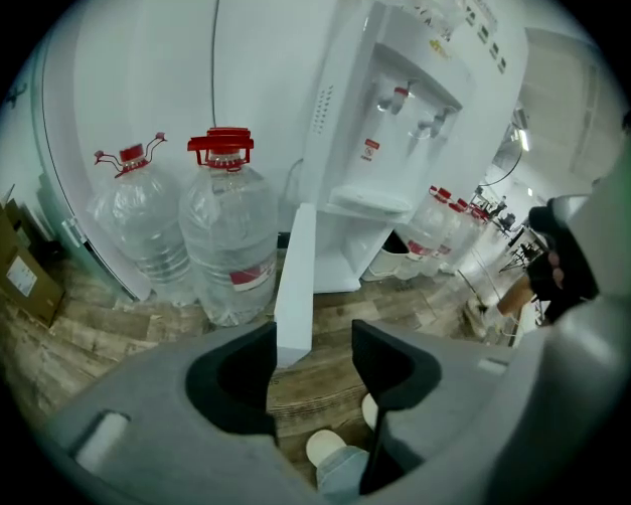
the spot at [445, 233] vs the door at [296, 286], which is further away The spot at [445, 233]
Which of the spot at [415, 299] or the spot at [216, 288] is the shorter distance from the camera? The spot at [216, 288]
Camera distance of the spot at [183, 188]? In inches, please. 9.7 inches
